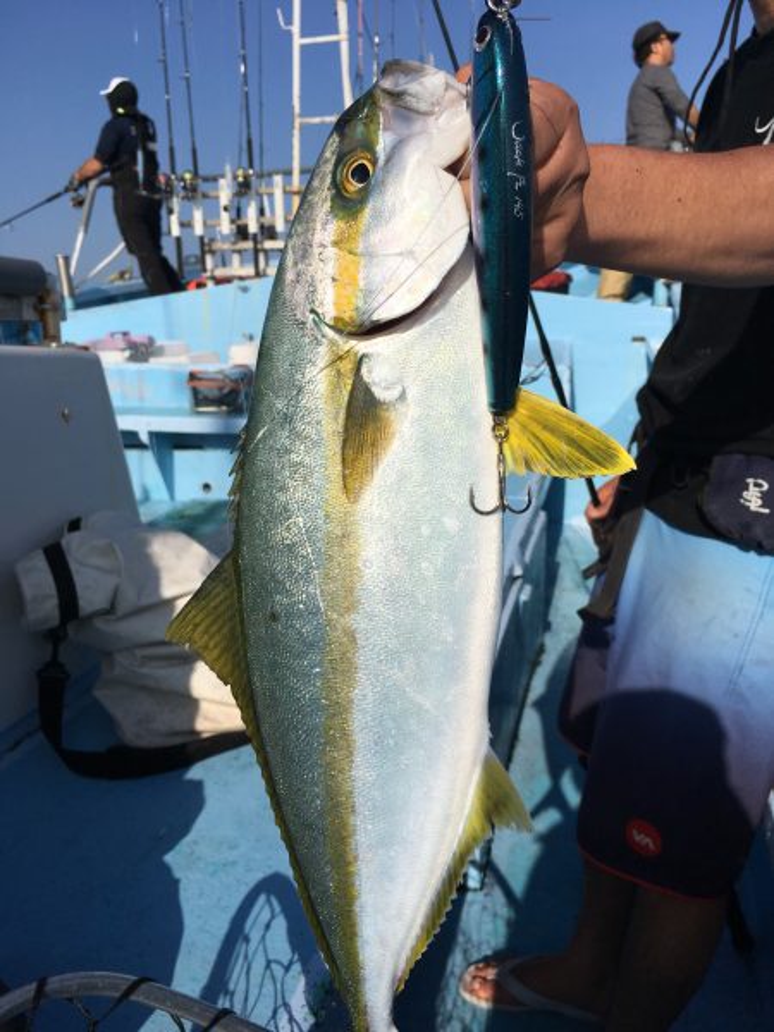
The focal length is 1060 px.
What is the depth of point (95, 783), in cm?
193.7
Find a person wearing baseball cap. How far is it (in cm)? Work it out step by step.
Position in the image: (652, 117)
Edges: (618, 300), (666, 28)
Size in the image = sqrt((666 - 618)**2 + (300 - 28)**2) = 276 px
True size ~ 129.1 cm
Distance = focal length * true size / size in the image = 1060 * 129.1 / 276 = 495.8 cm
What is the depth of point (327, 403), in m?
1.034
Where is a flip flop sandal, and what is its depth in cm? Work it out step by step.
Position in the image: (518, 993)
Edges: (463, 974), (601, 1020)
Size in the image = sqrt((601 - 463)**2 + (1020 - 974)**2) = 145 px
True size ~ 21.4 cm
Distance = focal length * true size / size in the image = 1060 * 21.4 / 145 = 156.4 cm
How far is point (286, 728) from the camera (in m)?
1.087
